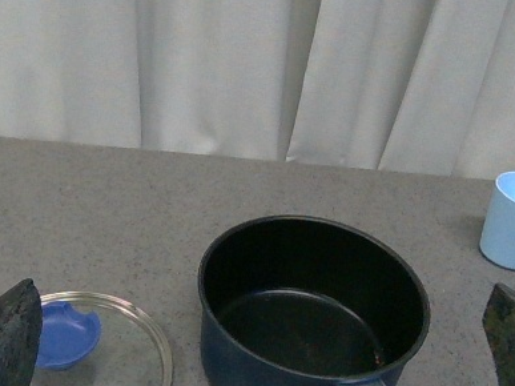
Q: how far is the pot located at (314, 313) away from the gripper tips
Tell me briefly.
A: The gap between the jaw tips and the pot located at (314, 313) is about 39 cm.
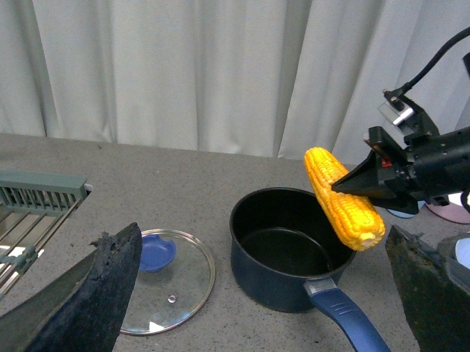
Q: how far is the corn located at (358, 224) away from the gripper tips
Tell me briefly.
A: The gap between the jaw tips and the corn located at (358, 224) is about 21 cm.
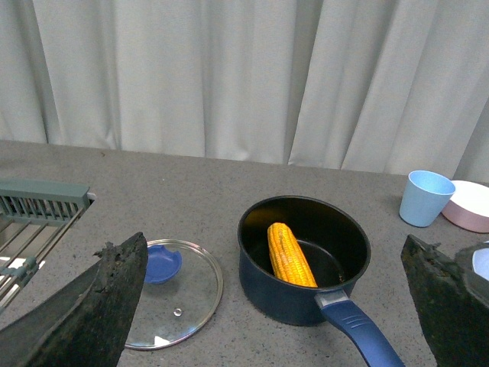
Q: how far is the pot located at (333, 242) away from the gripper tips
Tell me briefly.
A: The gap between the jaw tips and the pot located at (333, 242) is about 38 cm.
